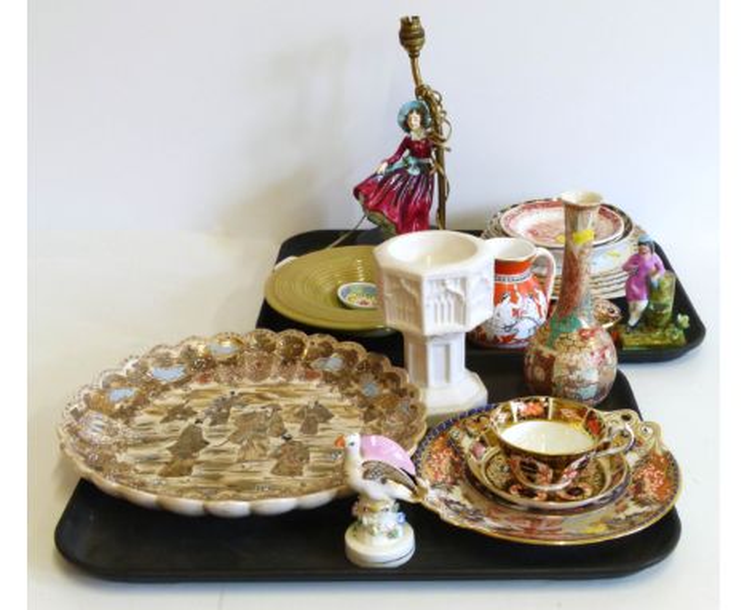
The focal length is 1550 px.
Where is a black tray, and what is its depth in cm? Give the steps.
Position in the image: (323, 534)
Endpoints: (59, 548), (677, 519)
Size in the image = √((677 - 59)² + (548 - 519)²) = 619 px
Real size ≈ 51.9 cm
Depth = focal length · real size / size in the image = 1550 · 51.9 / 619 = 130.0 cm
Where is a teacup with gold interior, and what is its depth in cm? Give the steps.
Position in the image: (553, 439)
Endpoints: (482, 435), (634, 441)
Size in the image = √((634 - 482)² + (441 - 435)²) = 152 px
Real size ≈ 13.5 cm
Depth = focal length · real size / size in the image = 1550 · 13.5 / 152 = 137.7 cm
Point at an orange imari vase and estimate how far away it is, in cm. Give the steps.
Position in the image: (573, 320)
Endpoints: (569, 398), (581, 192)
Size in the image = √((581 - 569)² + (398 - 192)²) = 206 px
Real size ≈ 19.3 cm
Depth = focal length · real size / size in the image = 1550 · 19.3 / 206 = 145.2 cm
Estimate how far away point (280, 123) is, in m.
1.85
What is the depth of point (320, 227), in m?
1.91
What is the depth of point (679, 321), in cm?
159.2
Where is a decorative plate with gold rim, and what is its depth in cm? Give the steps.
Position in the image: (235, 422)
Endpoints: (63, 444), (417, 400)
Size in the image = √((417 - 63)² + (444 - 400)²) = 357 px
Real size ≈ 33.7 cm
Depth = focal length · real size / size in the image = 1550 · 33.7 / 357 = 146.3 cm
